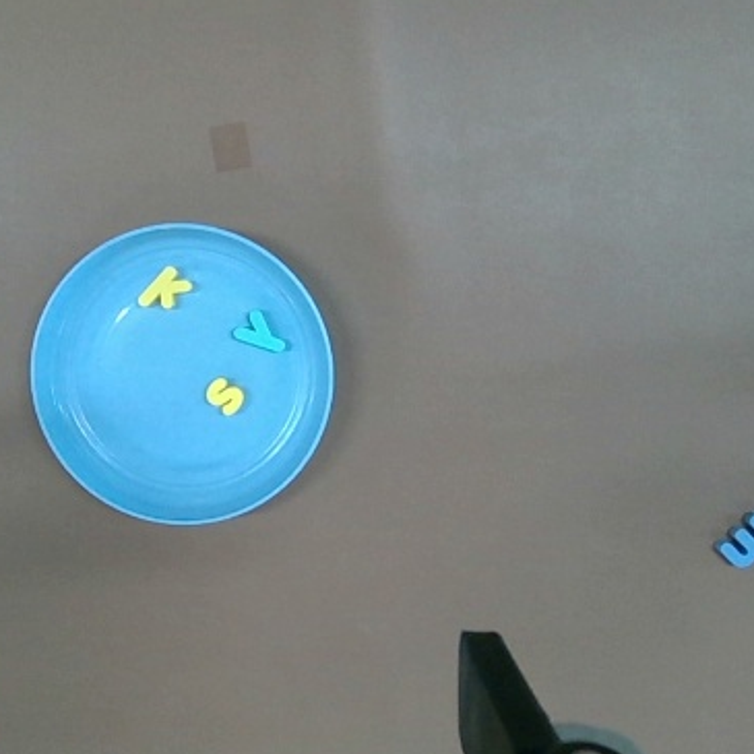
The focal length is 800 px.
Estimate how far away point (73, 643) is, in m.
0.567
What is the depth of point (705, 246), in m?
0.526
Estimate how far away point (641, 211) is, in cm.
52.5
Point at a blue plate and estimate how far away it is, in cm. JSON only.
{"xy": [184, 410], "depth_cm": 54.1}
